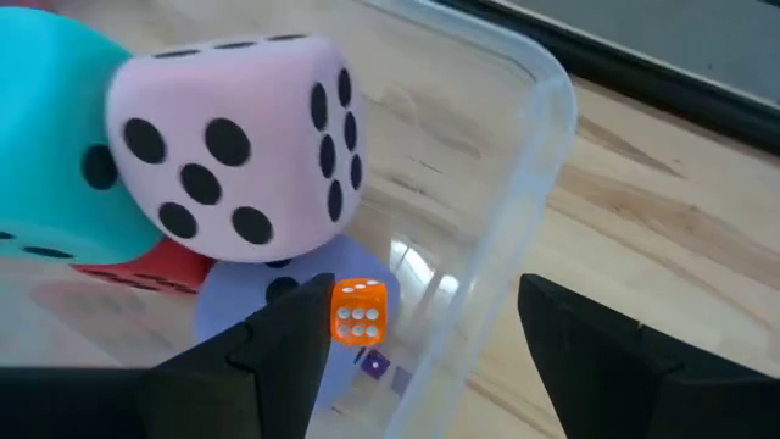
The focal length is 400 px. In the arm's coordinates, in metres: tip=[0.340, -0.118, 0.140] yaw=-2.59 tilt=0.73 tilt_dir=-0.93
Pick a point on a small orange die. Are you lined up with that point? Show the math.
Small orange die: at (360, 310)
Where the gripper would land if lowered vertically: (426, 337)
Offset right in the picture ≈ -0.017 m
Offset up in the picture ≈ -0.007 m (as if seen from straight overhead; perspective puts the point's pixel above the landing spot)
Picture right, in the arm's axes = (cos(yaw), sin(yaw)) = (cos(-2.59), sin(-2.59)) = (-0.852, -0.524)
Picture up, in the arm's axes = (-sin(yaw), cos(yaw)) = (0.524, -0.852)
Move = offset right · picture right + offset up · picture up = -0.017 · (-0.852, -0.524) + (-0.007) · (0.524, -0.852) = (0.011, 0.015) m
Goal = tip + move = (0.340, -0.118) + (0.011, 0.015) = (0.351, -0.103) m
Length of the move = √(0.011² + 0.015²) = 0.019 m
Lined up (within 0.02 m)? 0.019 < 0.02, so yes
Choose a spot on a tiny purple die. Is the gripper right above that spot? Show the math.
Tiny purple die: at (374, 364)
Where the gripper would land if lowered vertically: (426, 337)
Offset right in the picture ≈ -0.032 m
Offset up in the picture ≈ -0.016 m
Picture right, in the arm's axes = (cos(yaw), sin(yaw)) = (cos(-2.59), sin(-2.59)) = (-0.852, -0.524)
Picture up, in the arm's axes = (-sin(yaw), cos(yaw)) = (0.524, -0.852)
Move = offset right · picture right + offset up · picture up = -0.032 · (-0.852, -0.524) + (-0.016) · (0.524, -0.852) = (0.019, 0.030) m
Goal = tip + move = (0.340, -0.118) + (0.019, 0.030) = (0.359, -0.088) m
Length of the move = √(0.019² + 0.030²) = 0.036 m
Lined up (within 0.02 m)? 0.036 ≥ 0.02, so no
